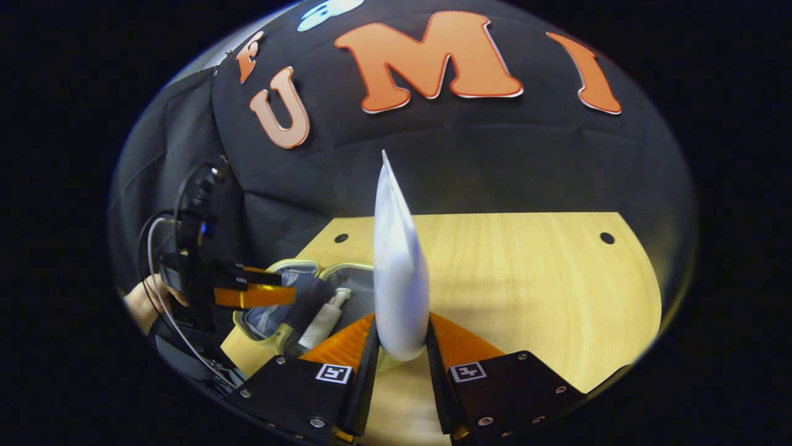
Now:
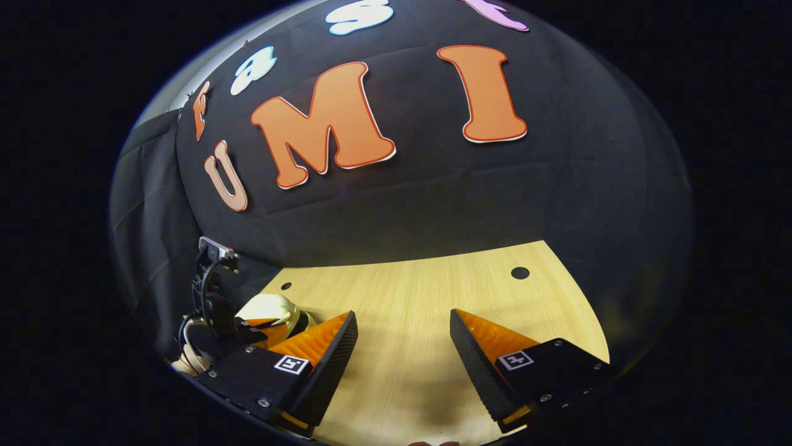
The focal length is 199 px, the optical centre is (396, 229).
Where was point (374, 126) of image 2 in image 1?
[501, 65]
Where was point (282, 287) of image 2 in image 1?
[335, 240]
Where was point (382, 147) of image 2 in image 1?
[509, 84]
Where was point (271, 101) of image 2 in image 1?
[367, 26]
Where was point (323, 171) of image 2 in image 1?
[432, 95]
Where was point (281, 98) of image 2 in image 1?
[381, 24]
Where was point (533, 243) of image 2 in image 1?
[610, 213]
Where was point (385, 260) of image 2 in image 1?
[473, 211]
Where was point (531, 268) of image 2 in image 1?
[615, 236]
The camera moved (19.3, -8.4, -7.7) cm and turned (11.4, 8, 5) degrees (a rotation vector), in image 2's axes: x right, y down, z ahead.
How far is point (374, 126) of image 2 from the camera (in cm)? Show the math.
Same point in image 1: (501, 65)
Lens distortion: too large to triangulate
Depth by eye: about 39.5 cm
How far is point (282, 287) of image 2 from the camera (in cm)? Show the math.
Same point in image 1: (335, 240)
Lens distortion: too large to triangulate
Depth by eye: about 70.0 cm
